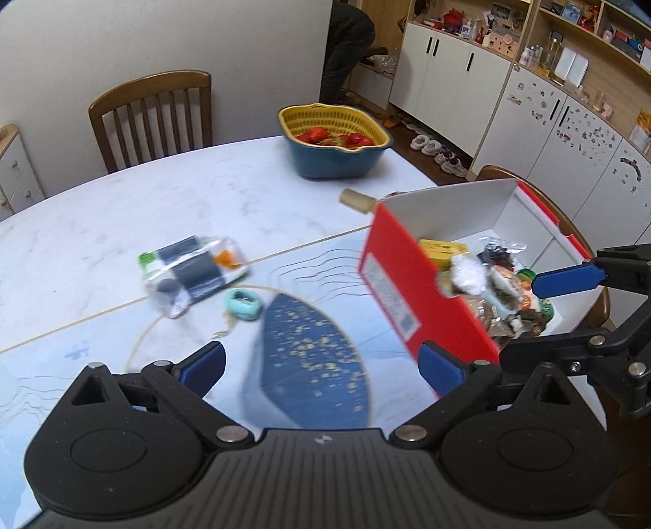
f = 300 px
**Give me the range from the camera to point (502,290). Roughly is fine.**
33 cm

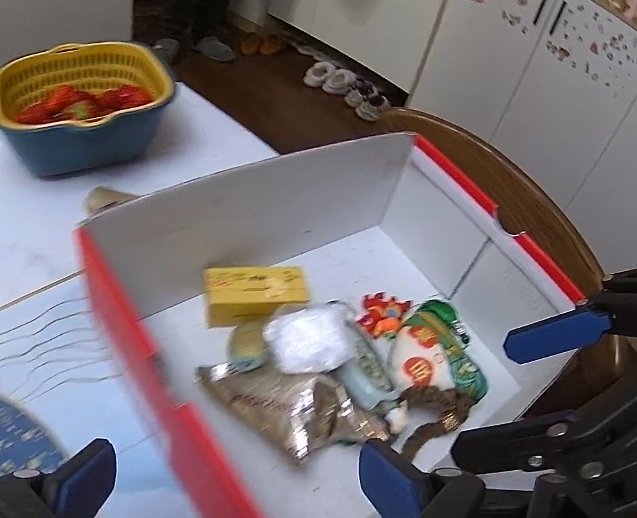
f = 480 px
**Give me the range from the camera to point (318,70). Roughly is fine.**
231 cm

